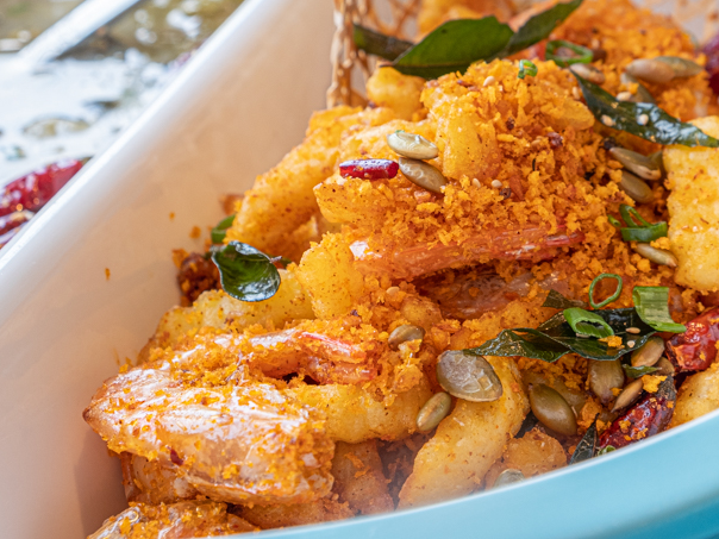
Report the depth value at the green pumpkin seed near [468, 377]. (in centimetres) 19.0
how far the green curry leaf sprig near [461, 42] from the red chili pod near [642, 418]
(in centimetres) 9.5
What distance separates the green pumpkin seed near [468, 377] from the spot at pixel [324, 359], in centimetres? 2.6
